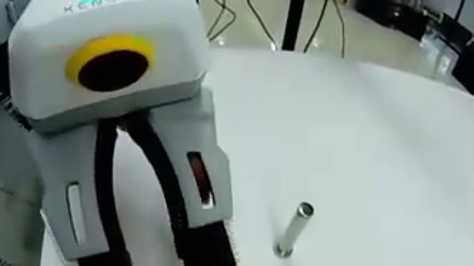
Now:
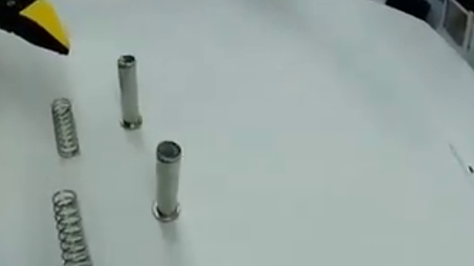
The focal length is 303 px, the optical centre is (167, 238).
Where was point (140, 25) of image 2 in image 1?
[276, 121]
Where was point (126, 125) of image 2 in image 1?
[278, 253]
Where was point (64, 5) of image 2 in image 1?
hidden
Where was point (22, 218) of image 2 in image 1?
out of view
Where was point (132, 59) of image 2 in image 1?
[310, 209]
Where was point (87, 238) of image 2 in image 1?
out of view
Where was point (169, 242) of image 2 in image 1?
out of view
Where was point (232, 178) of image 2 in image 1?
out of view
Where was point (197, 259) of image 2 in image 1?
out of view
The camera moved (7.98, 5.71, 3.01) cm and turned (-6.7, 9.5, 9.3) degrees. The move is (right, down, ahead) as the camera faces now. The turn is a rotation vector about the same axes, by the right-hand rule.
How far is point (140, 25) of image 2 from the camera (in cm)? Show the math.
Same point in image 1: (276, 121)
Lens distortion: too large to triangulate
Depth by eye ≈ 28.6 cm
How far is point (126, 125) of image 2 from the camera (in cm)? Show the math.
Same point in image 1: (278, 253)
Lens distortion: too large to triangulate
Depth by eye ≈ 21.4 cm
